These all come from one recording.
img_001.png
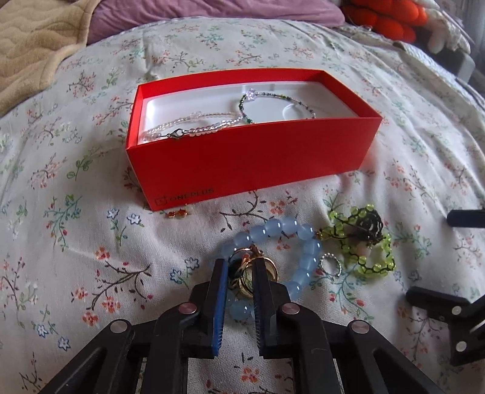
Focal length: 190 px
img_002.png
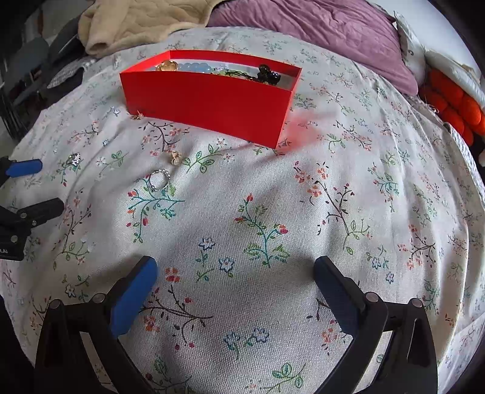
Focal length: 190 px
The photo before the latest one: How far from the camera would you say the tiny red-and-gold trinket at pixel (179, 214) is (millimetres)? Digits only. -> 149
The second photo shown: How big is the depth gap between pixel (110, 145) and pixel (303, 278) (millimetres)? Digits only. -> 52
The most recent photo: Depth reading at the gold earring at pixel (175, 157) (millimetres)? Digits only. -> 143
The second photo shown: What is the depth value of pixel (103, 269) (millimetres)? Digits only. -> 91
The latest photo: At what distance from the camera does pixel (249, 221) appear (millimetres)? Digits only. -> 120
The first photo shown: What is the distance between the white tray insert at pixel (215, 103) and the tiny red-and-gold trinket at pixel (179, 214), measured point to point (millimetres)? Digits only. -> 93
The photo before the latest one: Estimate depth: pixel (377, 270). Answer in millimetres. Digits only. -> 128
